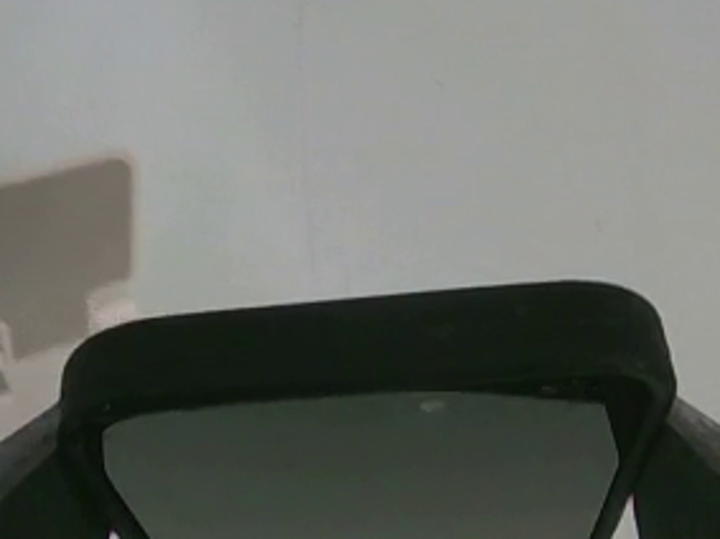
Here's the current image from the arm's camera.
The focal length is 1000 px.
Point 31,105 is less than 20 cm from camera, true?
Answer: No.
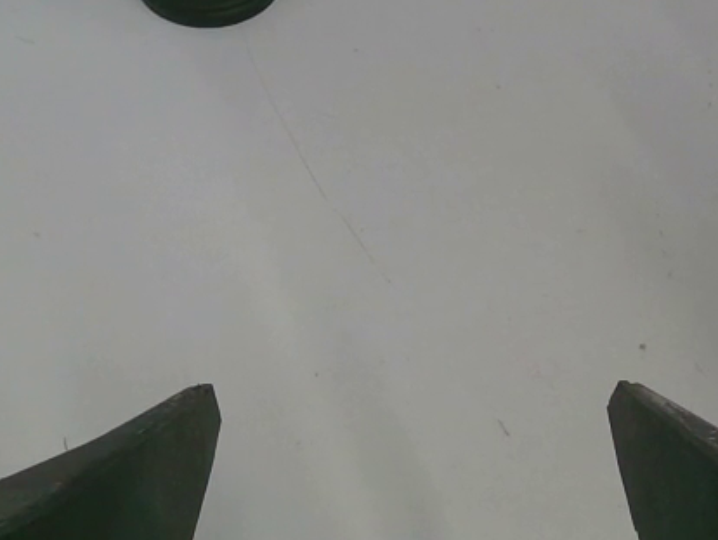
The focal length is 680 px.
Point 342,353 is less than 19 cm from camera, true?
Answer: No.
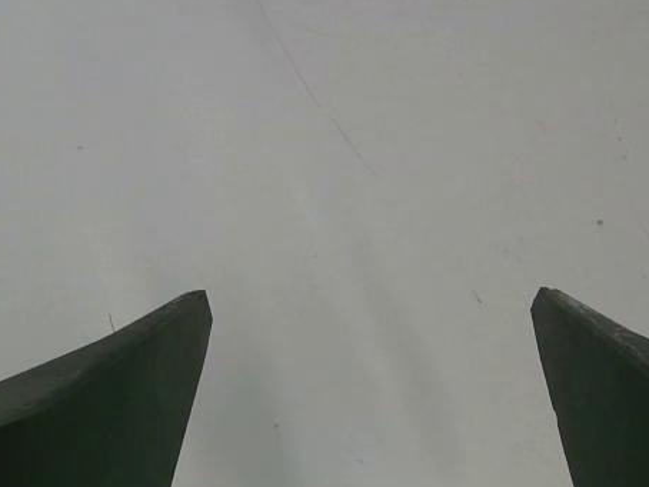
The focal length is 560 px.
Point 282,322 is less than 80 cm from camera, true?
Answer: Yes.
